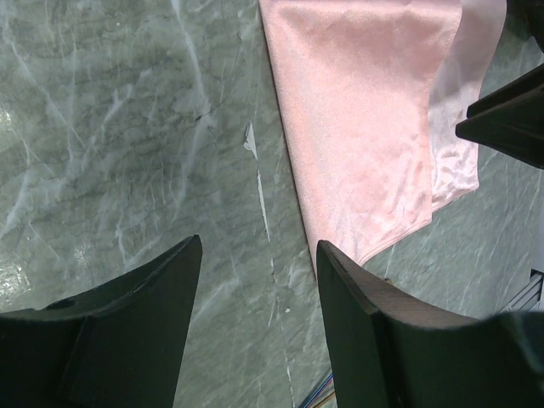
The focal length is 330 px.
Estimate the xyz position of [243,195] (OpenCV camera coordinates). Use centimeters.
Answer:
(-2.1, -0.8, 25.8)

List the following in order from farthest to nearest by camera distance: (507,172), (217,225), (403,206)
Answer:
(507,172), (403,206), (217,225)

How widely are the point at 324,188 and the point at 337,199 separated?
0.021 metres

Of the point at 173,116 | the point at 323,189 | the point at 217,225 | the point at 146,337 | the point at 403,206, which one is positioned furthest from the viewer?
the point at 403,206

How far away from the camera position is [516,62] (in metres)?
0.446

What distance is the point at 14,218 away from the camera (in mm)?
182

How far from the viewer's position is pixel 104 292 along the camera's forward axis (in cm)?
8.4

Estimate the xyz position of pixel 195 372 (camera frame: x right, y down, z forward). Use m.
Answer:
(-0.062, 0.137, 0.271)

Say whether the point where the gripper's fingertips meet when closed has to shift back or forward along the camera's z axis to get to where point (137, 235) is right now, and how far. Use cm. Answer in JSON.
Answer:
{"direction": "forward", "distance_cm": 7.1}

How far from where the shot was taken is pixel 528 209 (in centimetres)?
58.9

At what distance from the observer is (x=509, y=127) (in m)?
0.275

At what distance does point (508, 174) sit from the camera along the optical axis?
0.510 meters

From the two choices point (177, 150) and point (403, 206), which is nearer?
point (177, 150)

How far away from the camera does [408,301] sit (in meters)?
0.081

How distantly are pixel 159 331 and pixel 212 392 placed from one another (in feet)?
0.744

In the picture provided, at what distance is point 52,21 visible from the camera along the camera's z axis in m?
0.171

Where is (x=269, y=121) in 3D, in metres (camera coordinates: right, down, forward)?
(-0.001, -0.065, 0.256)

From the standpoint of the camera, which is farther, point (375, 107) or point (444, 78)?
point (444, 78)

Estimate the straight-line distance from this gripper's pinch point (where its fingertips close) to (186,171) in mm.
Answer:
104

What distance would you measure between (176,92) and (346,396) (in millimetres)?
193

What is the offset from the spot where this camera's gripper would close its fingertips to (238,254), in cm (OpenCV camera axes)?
(-2.0, 2.1, 11.9)

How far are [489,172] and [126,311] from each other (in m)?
0.533

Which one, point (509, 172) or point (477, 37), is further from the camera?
point (509, 172)

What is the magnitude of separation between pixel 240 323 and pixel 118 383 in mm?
220

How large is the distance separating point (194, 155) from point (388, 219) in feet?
0.756

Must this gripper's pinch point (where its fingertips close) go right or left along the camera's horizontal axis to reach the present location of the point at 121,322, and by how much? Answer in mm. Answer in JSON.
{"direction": "left", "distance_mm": 27}

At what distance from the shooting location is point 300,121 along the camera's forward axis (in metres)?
0.265
